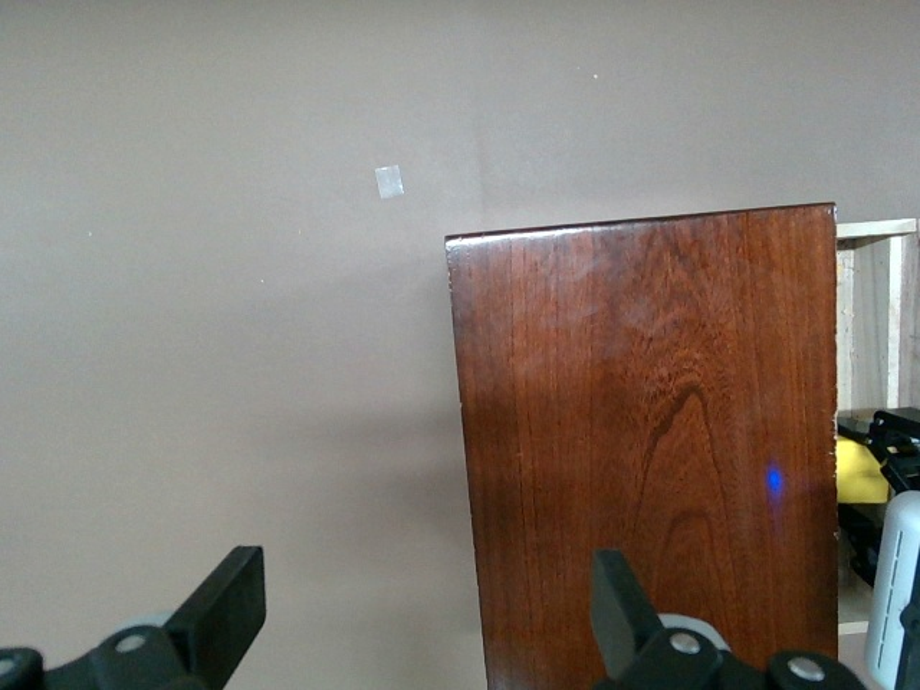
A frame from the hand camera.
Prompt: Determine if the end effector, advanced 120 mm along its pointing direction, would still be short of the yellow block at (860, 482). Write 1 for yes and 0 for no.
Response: 1

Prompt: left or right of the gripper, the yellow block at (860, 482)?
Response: right

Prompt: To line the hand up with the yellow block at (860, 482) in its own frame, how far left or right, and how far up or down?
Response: 308 mm right; 58 mm down

